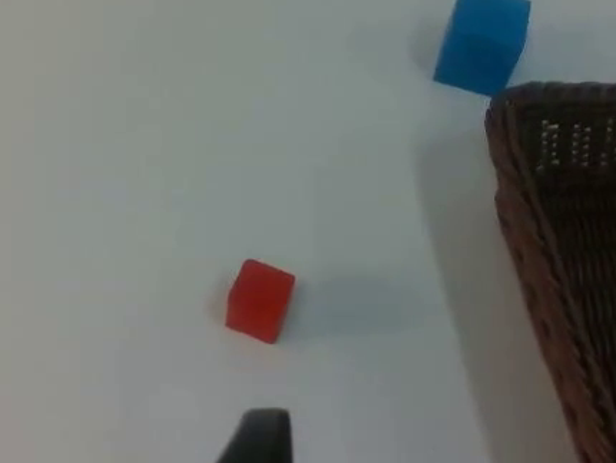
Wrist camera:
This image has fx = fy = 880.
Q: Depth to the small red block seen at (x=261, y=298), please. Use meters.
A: 0.45 m
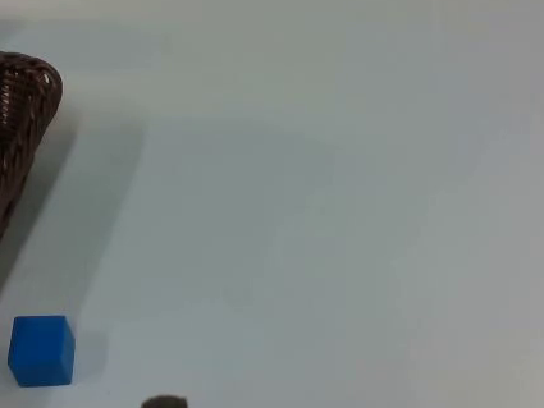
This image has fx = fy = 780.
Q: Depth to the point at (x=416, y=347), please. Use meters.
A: 0.46 m
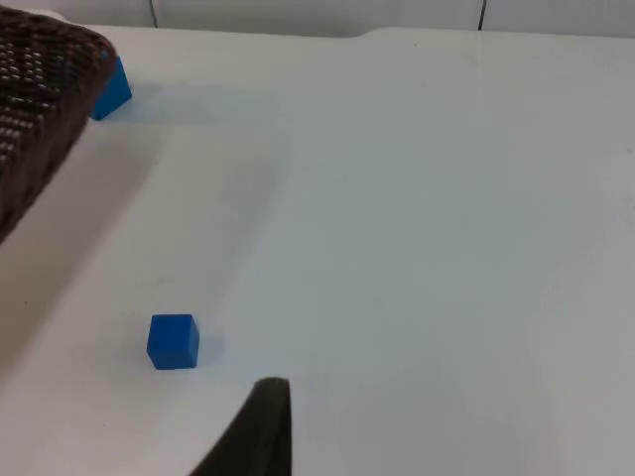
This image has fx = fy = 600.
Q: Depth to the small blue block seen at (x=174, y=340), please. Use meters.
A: 0.42 m
